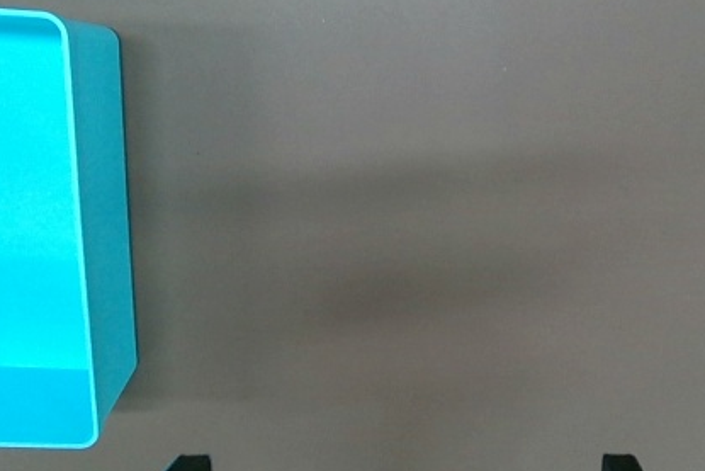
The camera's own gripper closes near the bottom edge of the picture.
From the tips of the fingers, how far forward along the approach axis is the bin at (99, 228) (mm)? 319 millimetres
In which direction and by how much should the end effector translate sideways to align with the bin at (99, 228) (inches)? left by 9.7 inches
